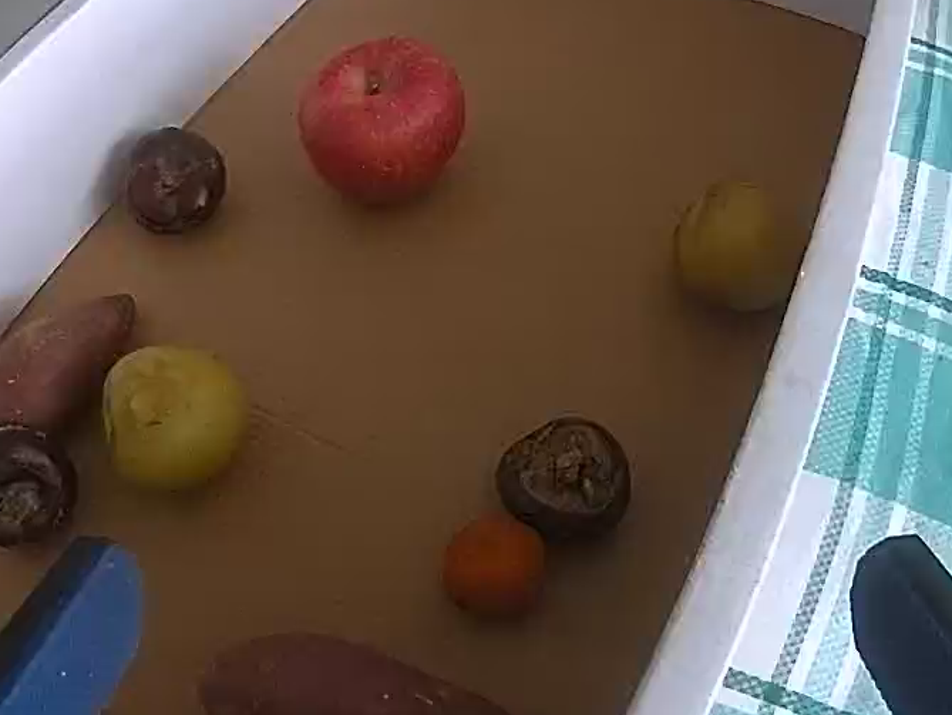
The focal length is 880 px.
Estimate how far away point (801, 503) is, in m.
0.283
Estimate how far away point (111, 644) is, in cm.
9.7
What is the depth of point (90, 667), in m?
0.091
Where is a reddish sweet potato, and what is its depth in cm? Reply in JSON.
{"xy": [332, 707], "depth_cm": 22.4}
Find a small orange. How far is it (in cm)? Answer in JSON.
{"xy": [490, 564], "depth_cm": 24.7}
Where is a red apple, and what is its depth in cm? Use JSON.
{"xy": [379, 114], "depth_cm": 31.9}
